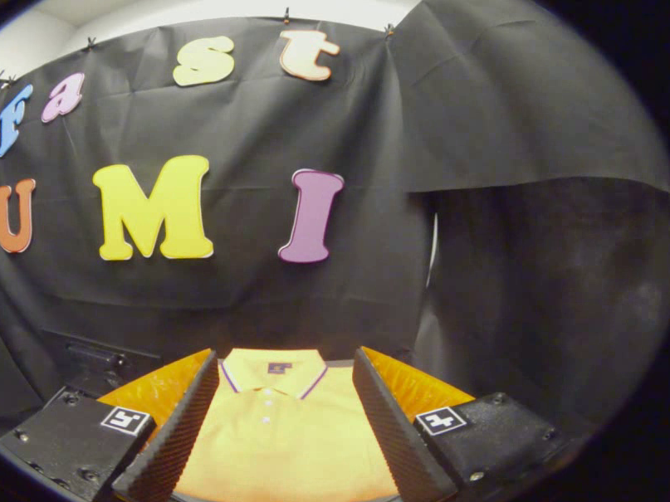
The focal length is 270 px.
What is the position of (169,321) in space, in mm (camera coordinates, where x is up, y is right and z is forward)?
(-243, -473, 647)

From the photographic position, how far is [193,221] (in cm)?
60.6

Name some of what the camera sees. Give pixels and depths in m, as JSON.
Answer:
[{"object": "yellow polo shirt", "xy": [279, 445], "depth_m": 0.203}]

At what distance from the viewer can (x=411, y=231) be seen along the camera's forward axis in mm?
702

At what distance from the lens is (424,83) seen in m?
0.52

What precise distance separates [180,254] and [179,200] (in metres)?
0.16

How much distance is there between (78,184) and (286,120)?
0.66 meters

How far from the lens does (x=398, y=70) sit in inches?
23.90

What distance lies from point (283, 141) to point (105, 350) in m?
0.70

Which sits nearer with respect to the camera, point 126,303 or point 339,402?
point 339,402

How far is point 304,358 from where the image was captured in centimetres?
40.4

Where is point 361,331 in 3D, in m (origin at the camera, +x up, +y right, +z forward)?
(-0.280, 0.087, 0.782)

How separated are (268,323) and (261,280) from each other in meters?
0.15

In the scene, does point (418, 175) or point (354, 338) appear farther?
point (354, 338)

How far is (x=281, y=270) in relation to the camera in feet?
2.32

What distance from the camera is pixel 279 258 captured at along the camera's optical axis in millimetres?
698

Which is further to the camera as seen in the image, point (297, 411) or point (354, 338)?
point (354, 338)

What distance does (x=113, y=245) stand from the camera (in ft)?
1.82
